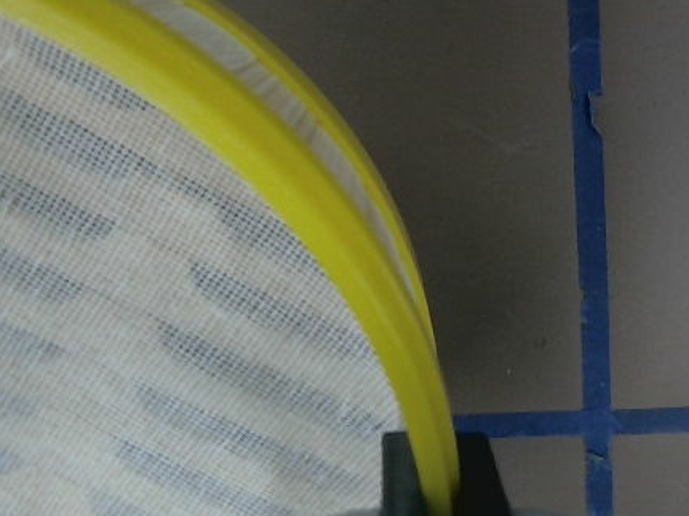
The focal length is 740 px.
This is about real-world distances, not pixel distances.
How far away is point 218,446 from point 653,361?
0.16m

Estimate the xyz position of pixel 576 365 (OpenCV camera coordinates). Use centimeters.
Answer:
(8.3, 3.8, 26.4)

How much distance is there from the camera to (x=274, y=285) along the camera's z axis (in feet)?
0.53

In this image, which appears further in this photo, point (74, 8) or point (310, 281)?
point (310, 281)

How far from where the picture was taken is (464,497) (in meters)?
0.13

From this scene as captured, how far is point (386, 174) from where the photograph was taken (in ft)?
0.84

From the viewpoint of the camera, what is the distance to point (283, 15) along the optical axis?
248 mm

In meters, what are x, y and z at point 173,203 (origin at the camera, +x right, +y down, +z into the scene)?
(-0.036, -0.011, 0.156)

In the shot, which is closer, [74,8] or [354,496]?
[74,8]

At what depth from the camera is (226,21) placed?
141mm

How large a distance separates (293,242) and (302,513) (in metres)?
0.07

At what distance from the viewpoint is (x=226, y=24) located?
0.14 metres

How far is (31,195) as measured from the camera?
0.518 ft

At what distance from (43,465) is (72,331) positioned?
36 millimetres

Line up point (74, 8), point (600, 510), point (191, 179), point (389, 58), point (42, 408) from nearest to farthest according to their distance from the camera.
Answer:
point (74, 8) < point (191, 179) < point (42, 408) < point (389, 58) < point (600, 510)

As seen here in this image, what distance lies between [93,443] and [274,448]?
42mm

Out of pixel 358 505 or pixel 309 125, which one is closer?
pixel 309 125

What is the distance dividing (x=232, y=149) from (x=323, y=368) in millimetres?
67

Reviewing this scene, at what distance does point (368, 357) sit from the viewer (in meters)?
0.16

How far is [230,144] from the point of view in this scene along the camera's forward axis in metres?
0.12

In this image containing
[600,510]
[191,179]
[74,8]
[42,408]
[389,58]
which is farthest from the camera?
[600,510]

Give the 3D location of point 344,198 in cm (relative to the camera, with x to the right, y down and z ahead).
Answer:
(0.0, -1.0, 12.3)

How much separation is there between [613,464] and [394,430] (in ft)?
0.46
